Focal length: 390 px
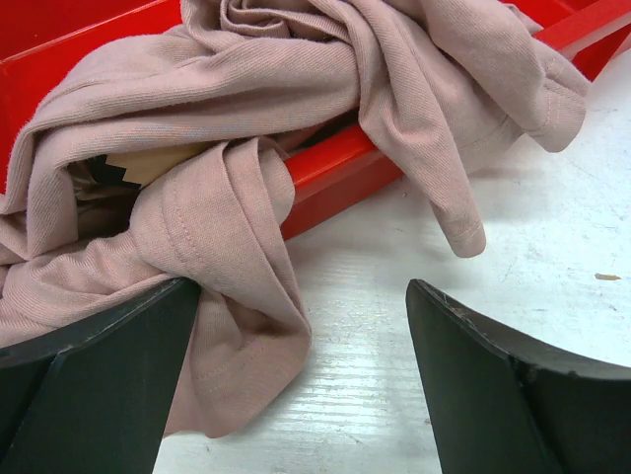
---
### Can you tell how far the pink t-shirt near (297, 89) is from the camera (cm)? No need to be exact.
13 cm

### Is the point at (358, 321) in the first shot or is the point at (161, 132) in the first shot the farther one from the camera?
the point at (358, 321) in the first shot

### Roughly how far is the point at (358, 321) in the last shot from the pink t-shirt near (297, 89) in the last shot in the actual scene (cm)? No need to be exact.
12 cm

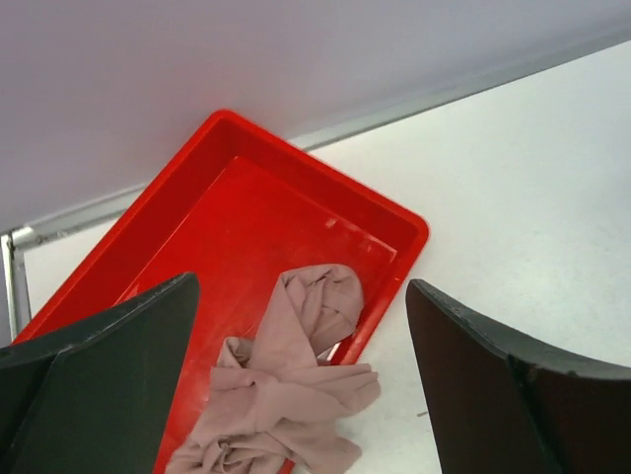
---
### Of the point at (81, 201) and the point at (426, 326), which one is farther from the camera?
the point at (81, 201)

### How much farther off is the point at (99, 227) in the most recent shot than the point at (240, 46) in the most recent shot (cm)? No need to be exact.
12 cm

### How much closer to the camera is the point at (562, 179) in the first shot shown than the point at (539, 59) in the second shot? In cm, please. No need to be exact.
34 cm

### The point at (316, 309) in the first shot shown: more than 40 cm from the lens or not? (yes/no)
no

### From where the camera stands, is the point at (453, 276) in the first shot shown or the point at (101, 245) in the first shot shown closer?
the point at (101, 245) in the first shot shown

